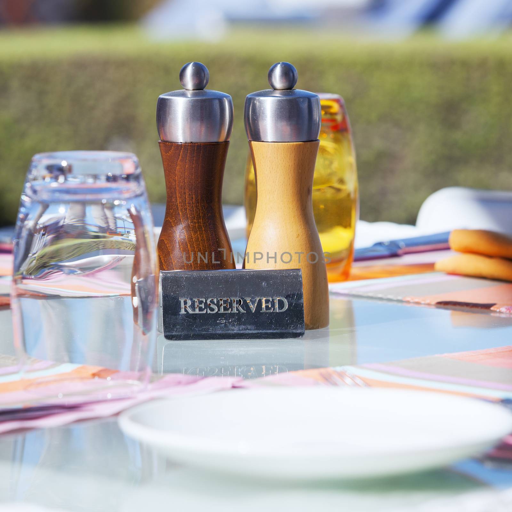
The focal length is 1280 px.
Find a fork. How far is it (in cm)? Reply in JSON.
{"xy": [342, 378], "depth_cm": 69.6}
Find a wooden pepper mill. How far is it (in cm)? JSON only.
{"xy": [287, 185], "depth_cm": 82.0}
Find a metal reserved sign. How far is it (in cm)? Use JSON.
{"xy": [231, 304], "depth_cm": 78.6}
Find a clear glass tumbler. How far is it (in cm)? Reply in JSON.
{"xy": [85, 276], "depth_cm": 70.9}
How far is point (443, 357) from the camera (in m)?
0.742
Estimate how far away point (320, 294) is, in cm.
81.5
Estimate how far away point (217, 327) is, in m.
0.785
